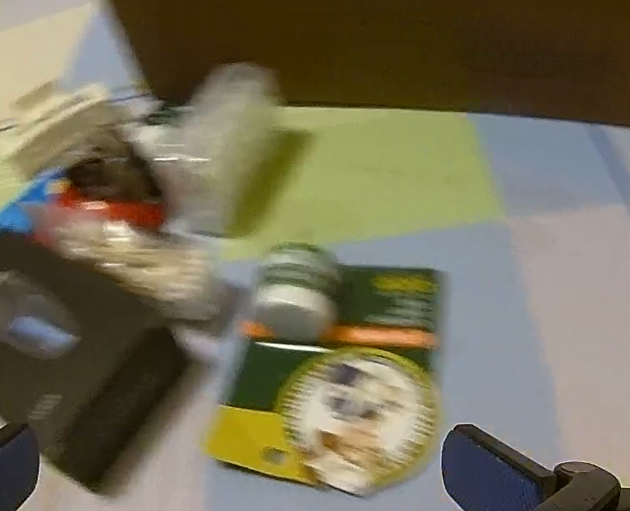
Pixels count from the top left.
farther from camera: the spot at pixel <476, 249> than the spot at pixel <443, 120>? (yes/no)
no

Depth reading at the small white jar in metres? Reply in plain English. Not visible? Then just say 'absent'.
Its depth is about 0.267 meters.

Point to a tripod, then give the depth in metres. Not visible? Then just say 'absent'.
absent

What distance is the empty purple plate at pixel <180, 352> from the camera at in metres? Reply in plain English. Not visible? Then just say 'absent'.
absent

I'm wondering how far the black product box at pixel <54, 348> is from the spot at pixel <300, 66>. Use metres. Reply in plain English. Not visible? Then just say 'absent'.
I get 0.221 meters.

